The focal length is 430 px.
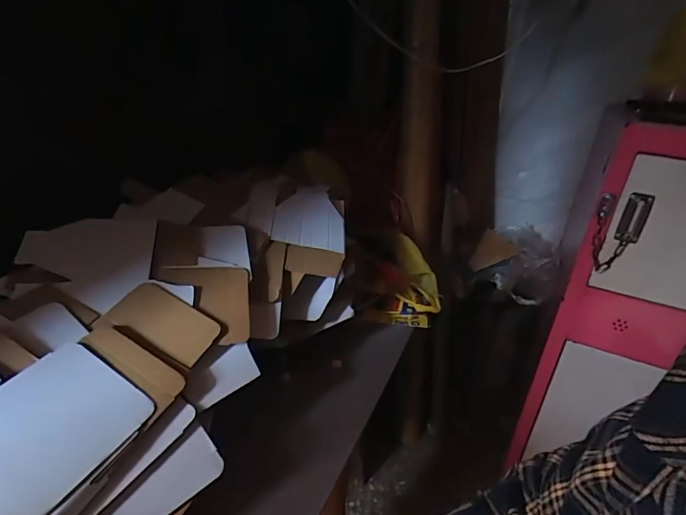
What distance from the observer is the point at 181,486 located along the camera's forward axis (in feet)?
1.209

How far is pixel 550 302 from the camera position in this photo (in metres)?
1.103

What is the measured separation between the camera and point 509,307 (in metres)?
1.130

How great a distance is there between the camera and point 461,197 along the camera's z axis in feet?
4.704

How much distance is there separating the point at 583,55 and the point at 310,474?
1367 millimetres

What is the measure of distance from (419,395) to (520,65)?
38.01 inches

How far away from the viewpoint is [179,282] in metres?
0.507

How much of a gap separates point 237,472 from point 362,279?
1.349 ft

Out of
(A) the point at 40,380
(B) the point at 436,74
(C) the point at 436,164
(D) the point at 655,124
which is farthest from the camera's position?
(C) the point at 436,164

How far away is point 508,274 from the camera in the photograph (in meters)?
1.153

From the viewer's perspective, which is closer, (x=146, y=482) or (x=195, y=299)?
(x=146, y=482)

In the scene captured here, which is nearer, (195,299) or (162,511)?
(162,511)

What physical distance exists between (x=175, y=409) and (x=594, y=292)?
0.778m

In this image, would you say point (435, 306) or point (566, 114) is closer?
point (435, 306)

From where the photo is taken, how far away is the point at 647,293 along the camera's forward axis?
2.623 ft

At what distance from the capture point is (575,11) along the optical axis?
1192mm

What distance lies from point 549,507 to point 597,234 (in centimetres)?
64.1

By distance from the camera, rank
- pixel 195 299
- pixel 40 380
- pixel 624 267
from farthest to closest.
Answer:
pixel 624 267 > pixel 195 299 > pixel 40 380

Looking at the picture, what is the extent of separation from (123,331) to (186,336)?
62 millimetres

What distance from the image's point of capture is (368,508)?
1.035 meters

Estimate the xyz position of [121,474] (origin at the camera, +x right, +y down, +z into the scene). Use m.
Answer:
(-0.185, 0.181, 0.357)

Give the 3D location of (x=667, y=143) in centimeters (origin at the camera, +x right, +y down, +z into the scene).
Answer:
(53.5, -18.8, 71.8)

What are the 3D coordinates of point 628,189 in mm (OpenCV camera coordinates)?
(496, -119, 756)
